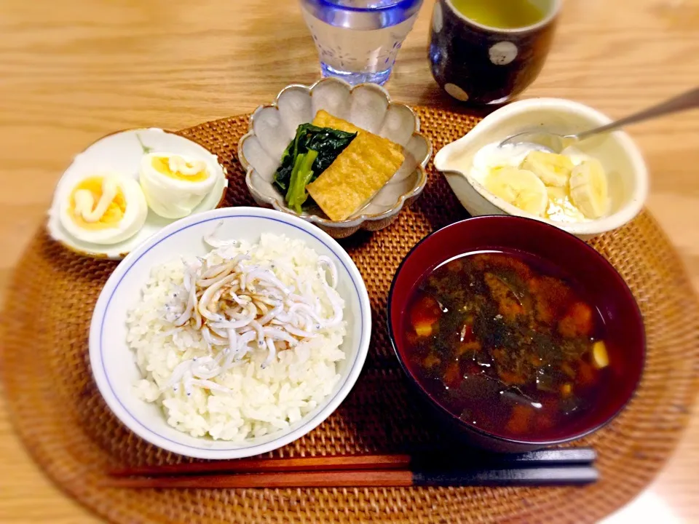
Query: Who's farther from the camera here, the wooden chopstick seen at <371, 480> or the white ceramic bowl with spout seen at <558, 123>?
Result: the white ceramic bowl with spout
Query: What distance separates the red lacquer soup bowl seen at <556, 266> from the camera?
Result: around 318 mm
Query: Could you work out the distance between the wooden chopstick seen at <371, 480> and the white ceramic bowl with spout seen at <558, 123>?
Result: around 225 mm
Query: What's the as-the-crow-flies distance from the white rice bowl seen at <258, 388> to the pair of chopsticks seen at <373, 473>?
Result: around 64 mm
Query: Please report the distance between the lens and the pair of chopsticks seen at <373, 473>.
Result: around 291 mm
